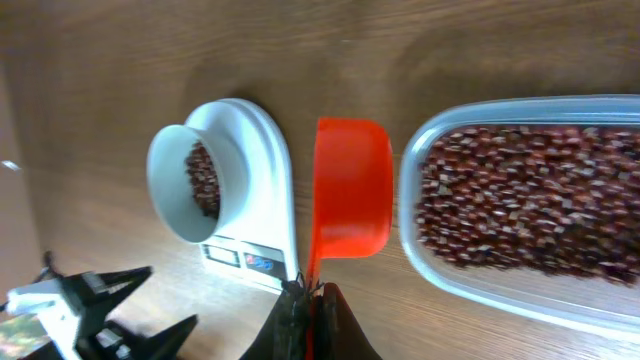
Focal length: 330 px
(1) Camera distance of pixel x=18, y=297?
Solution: 26 centimetres.
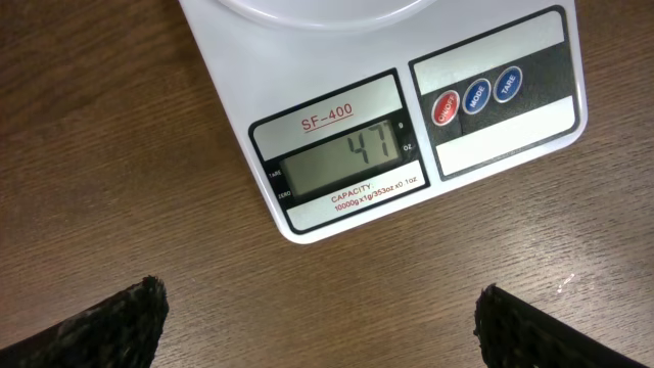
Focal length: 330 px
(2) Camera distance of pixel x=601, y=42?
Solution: 16 centimetres.
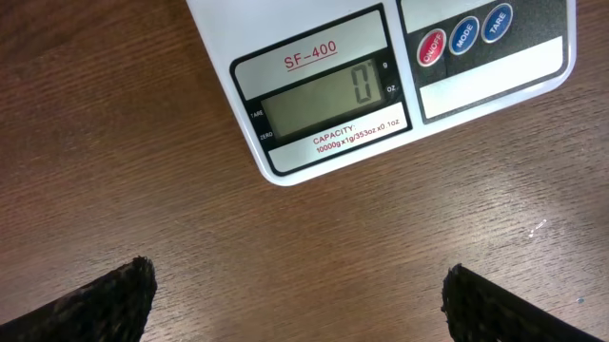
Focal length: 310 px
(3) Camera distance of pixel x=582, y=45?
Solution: 15 centimetres.
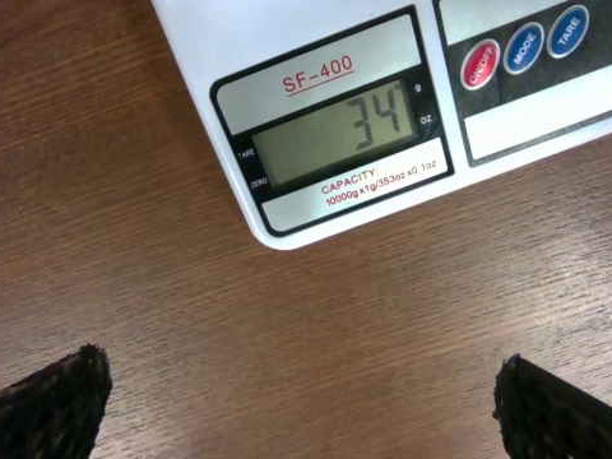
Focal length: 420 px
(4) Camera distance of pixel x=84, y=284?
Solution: 17 centimetres.
